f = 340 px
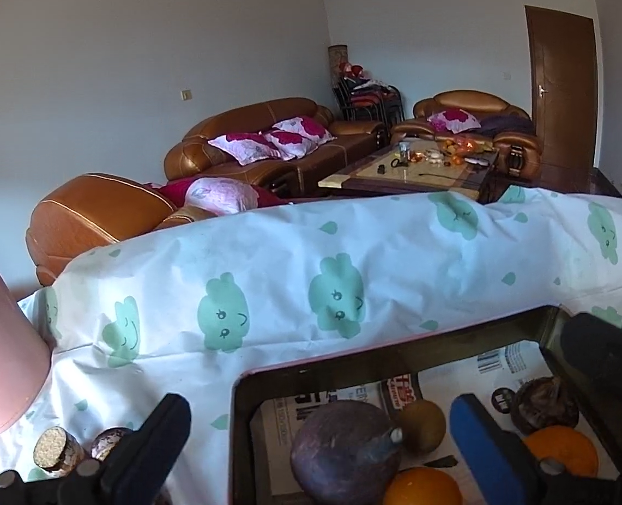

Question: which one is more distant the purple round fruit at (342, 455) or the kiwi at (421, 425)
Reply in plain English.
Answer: Comparing how far the purple round fruit at (342, 455) and the kiwi at (421, 425) are from the camera, the farther is the kiwi.

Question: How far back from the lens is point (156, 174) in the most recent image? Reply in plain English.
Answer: The z-distance from the camera to point (156, 174) in the most recent image is 239.7cm.

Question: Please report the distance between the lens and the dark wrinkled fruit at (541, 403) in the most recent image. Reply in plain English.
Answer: The estimated depth of the dark wrinkled fruit at (541, 403) in the most recent image from the camera is 13.1cm.

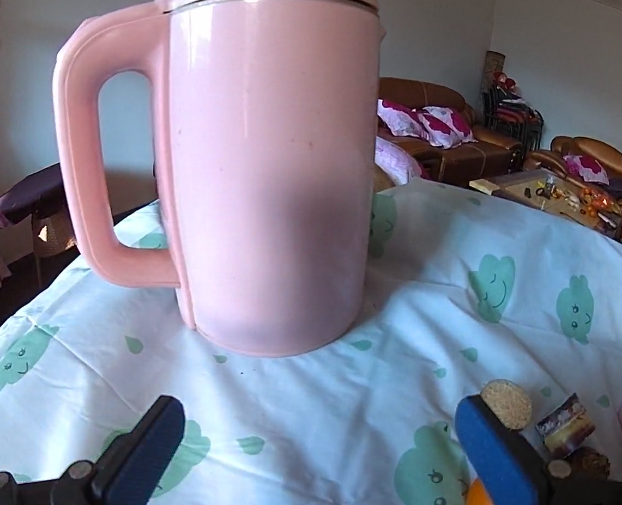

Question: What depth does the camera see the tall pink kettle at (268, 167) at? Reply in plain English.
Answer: The depth of the tall pink kettle at (268, 167) is 15.1cm.

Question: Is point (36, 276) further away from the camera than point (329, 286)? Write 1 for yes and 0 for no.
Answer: 1

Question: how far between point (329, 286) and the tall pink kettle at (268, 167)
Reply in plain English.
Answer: Measured point to point, point (329, 286) and the tall pink kettle at (268, 167) are 8.4cm apart.

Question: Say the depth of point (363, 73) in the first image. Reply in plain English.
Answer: The camera sees point (363, 73) in the first image at a depth of 392.1cm.

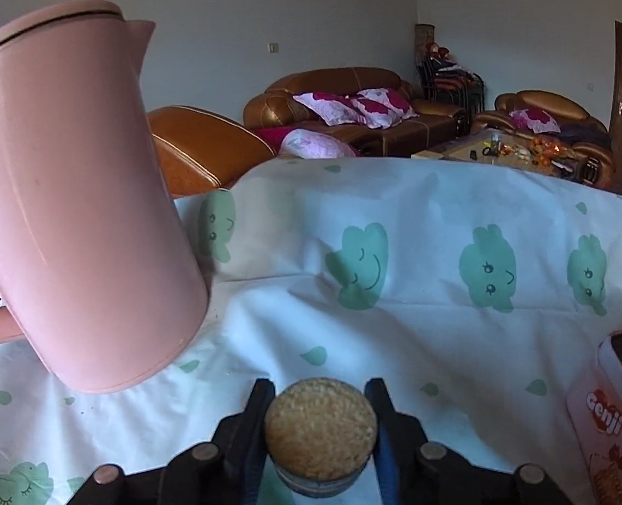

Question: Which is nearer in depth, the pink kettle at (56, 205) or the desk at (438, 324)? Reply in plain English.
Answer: Looking at the pink kettle at (56, 205) and the desk at (438, 324), what sits nearer the lens is the pink kettle.

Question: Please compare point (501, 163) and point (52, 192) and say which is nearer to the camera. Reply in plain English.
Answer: The nearer to the camera, of point (501, 163) and point (52, 192), is point (52, 192).

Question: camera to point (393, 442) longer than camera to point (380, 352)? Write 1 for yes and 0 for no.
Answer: 0

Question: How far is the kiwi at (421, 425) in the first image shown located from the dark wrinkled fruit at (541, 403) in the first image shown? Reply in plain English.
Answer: The kiwi at (421, 425) in the first image shown and the dark wrinkled fruit at (541, 403) in the first image shown are 6.9cm apart.

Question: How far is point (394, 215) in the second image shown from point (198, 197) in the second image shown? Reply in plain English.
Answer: Measured point to point, point (394, 215) in the second image shown and point (198, 197) in the second image shown are 17.6cm apart.

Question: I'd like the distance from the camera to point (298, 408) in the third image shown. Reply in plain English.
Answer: Relative to the camera, point (298, 408) in the third image shown sits at a depth of 9.0cm.

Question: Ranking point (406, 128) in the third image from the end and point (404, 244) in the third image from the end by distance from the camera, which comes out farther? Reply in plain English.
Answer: Between point (406, 128) in the third image from the end and point (404, 244) in the third image from the end, the more distant from the lens is point (406, 128) in the third image from the end.

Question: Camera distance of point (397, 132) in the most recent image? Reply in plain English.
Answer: The distance from the camera to point (397, 132) in the most recent image comes out to 232.3cm.

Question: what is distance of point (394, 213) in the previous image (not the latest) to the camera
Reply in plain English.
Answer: The depth of point (394, 213) in the previous image (not the latest) is 28.3cm.

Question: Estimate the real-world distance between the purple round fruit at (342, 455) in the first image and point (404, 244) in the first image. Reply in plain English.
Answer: Measured point to point, the purple round fruit at (342, 455) in the first image and point (404, 244) in the first image are 17.8cm apart.

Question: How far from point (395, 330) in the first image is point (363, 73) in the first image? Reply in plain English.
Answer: The distance separating point (363, 73) in the first image and point (395, 330) in the first image is roughly 446.5cm.

